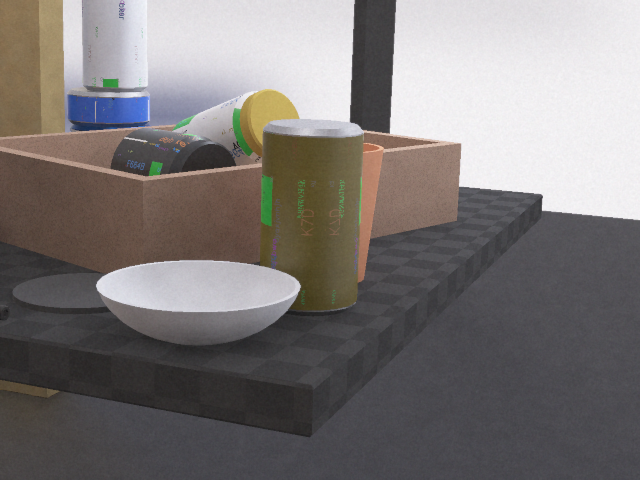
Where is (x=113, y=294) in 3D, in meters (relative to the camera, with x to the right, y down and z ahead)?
(-0.126, 0.033, 0.655)

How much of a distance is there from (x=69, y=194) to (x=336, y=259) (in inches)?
9.21

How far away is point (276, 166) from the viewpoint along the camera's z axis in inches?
26.76

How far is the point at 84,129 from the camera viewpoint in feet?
3.575

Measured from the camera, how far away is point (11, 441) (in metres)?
2.297

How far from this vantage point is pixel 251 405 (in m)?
0.583

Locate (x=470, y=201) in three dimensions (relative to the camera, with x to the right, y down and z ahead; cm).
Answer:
(16.0, -4.1, 114.0)

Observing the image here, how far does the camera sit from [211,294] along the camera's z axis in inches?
27.42

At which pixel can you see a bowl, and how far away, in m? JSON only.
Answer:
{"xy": [198, 294], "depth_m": 0.696}

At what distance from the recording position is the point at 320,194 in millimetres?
675

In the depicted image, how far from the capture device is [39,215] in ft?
2.739

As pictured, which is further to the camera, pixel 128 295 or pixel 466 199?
pixel 466 199

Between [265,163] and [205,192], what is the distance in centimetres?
10.8

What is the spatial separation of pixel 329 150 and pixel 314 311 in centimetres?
10.5

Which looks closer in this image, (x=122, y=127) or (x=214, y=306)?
(x=214, y=306)

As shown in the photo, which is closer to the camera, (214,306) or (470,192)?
(214,306)

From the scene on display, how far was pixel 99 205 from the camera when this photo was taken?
0.779 metres

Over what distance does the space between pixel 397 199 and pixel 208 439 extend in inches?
58.97
